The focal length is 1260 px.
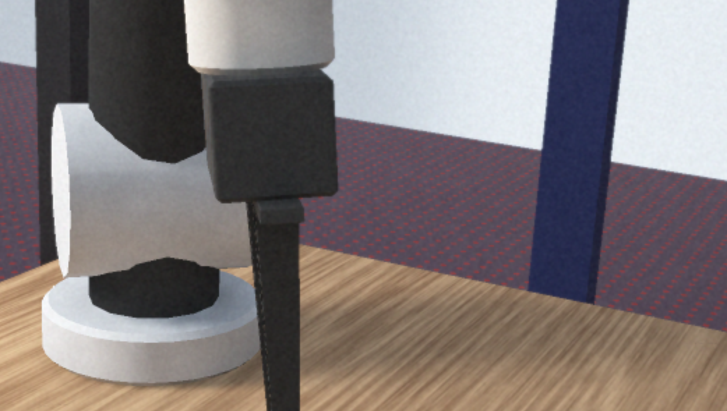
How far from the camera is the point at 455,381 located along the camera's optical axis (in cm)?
82.4

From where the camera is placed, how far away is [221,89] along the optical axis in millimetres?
469

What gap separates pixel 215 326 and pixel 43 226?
5.875 feet

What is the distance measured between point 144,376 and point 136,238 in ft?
0.283

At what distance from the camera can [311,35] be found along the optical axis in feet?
1.595

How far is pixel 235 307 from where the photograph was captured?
2.742ft

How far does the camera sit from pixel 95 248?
0.775 m

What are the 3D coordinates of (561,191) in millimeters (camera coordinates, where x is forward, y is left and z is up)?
(2610, -413, 29)

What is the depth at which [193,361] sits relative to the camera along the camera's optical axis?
31.24 inches

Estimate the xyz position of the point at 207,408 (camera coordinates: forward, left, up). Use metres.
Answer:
(0.766, 0.094, -0.123)

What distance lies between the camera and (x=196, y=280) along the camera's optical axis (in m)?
0.815

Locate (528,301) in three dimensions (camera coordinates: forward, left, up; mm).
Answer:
(977, -129, -75)

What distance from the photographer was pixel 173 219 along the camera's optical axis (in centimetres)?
78.1

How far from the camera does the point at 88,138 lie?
0.770 metres
